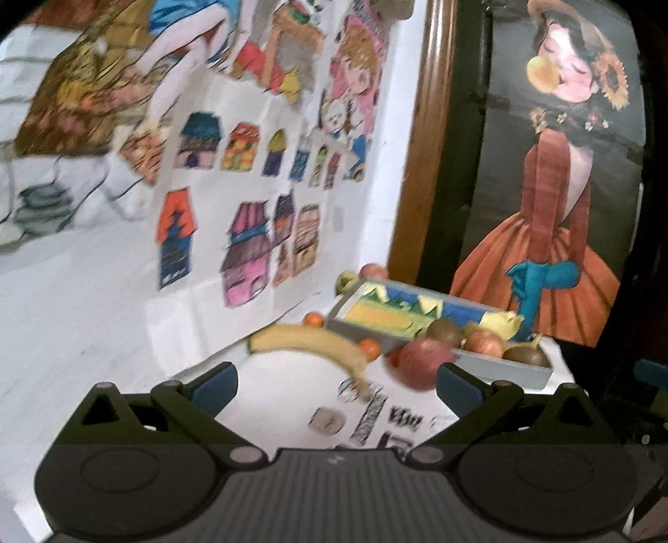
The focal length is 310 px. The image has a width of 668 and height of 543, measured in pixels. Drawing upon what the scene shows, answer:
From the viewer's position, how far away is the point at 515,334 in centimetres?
54.9

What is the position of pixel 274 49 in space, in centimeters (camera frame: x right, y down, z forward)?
(-6.5, -25.2, 24.7)

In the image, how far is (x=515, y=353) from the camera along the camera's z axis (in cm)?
39.4

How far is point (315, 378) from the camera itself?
1.179ft

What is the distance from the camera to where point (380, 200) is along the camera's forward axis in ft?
2.342

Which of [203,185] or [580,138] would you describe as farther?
[580,138]

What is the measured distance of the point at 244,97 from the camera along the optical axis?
0.233 metres

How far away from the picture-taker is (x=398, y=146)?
66.7cm

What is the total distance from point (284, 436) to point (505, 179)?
0.884 meters

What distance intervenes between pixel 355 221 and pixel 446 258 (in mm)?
389

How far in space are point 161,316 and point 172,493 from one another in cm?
22.2

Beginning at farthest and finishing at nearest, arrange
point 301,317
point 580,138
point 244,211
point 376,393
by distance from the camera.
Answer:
point 580,138
point 301,317
point 376,393
point 244,211

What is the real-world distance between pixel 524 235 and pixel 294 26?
2.727 ft

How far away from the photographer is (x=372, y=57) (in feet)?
1.522

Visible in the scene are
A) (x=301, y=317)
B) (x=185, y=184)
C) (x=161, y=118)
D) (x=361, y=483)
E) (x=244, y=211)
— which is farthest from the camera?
(x=301, y=317)

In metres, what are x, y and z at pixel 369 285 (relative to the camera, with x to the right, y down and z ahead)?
(0.071, -0.013, 0.670)

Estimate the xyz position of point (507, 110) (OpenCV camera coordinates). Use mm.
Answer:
(512, -542, 712)

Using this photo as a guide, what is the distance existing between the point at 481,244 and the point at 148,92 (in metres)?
0.903

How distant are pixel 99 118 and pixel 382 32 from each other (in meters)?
0.592

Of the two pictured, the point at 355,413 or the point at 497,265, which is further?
the point at 497,265

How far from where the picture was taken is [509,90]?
686 millimetres

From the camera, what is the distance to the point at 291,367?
1.213ft
